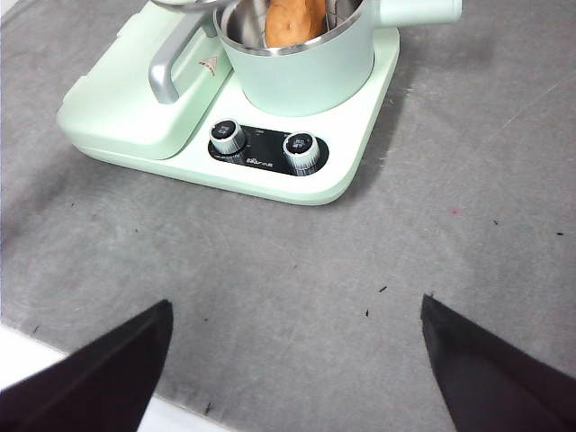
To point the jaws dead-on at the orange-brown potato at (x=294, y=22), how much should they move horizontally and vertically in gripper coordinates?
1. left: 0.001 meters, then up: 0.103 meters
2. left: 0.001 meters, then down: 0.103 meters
1
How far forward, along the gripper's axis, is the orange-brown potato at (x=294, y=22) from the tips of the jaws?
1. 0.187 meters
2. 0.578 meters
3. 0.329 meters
3
